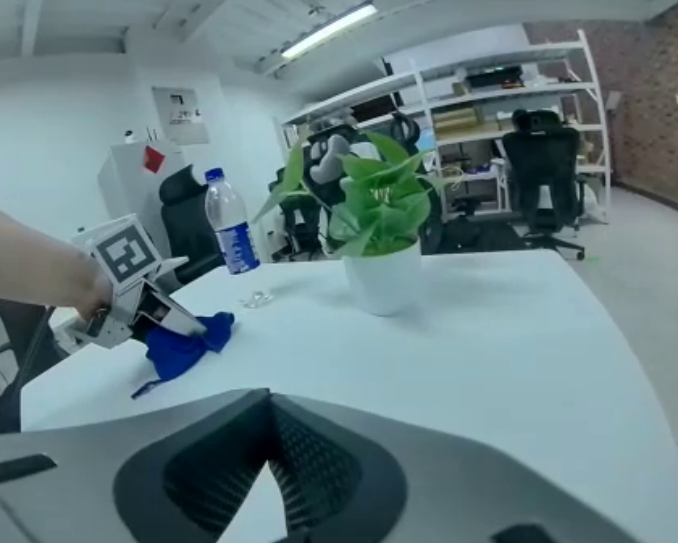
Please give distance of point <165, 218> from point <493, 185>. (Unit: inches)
Looks like 127.0 in.

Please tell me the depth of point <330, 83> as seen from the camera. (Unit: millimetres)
Its depth is about 3373 mm.

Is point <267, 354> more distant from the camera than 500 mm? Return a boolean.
false

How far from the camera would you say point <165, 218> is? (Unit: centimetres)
124.1 cm, roughly.

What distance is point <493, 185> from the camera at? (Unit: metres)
It's 2.613 m away.

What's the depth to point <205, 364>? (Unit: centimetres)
25.7 cm from the camera.

